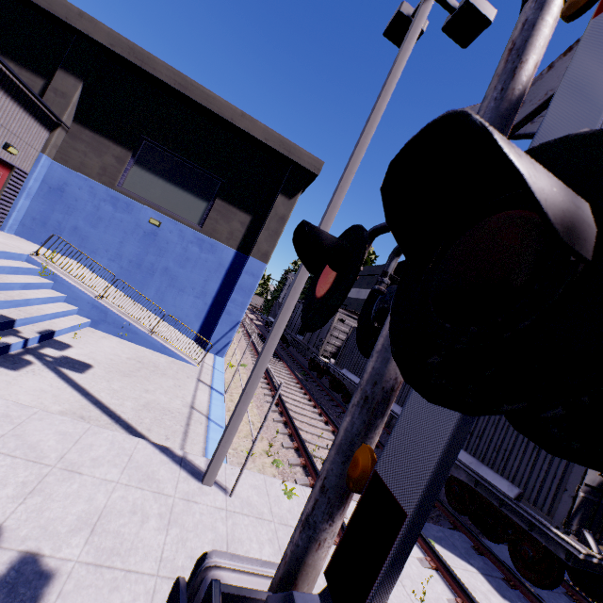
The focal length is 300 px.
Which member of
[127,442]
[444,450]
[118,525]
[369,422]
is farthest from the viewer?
[127,442]

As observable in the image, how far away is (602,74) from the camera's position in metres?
1.01

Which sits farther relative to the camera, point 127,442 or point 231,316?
point 231,316

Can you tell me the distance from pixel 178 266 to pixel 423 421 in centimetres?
1476

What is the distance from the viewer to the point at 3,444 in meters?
4.03

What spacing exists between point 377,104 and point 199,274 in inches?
446

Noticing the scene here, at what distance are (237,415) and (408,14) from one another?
8.50 meters

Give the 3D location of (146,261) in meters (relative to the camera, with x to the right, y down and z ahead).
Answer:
(-7.15, -1.85, 13.91)

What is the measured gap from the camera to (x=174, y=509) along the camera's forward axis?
13.9ft

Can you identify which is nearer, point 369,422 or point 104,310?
point 369,422

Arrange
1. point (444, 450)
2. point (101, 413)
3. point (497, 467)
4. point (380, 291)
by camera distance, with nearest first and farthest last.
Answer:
point (444, 450) < point (380, 291) < point (101, 413) < point (497, 467)

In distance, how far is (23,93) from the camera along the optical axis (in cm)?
1030

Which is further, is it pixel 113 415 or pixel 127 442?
pixel 113 415

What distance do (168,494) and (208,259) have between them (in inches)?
454

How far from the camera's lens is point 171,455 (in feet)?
17.7

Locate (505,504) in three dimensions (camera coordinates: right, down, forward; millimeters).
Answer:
(4683, 4661, 6922)

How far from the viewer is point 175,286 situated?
46.9ft

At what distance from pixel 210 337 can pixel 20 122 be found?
34.5ft

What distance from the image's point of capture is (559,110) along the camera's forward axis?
1115mm

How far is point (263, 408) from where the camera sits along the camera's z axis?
10.2 m

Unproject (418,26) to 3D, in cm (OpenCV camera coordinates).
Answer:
(214, -502, 551)

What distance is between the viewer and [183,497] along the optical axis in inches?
178

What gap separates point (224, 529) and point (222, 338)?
35.0ft
